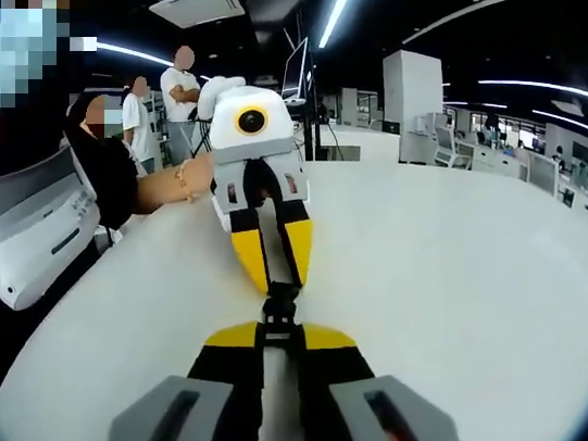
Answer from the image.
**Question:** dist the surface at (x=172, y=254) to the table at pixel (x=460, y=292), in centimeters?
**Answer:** My estimate is 27.6 centimeters.

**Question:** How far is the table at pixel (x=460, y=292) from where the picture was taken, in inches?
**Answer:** It's about 5.8 inches away.

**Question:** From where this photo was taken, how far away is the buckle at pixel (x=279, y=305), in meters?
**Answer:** About 0.141 meters.

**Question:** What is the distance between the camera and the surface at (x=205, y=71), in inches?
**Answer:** I'd say 169.3 inches.

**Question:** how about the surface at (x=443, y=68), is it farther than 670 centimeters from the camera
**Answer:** No.

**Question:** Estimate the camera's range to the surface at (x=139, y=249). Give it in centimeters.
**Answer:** Close to 22.4 centimeters.

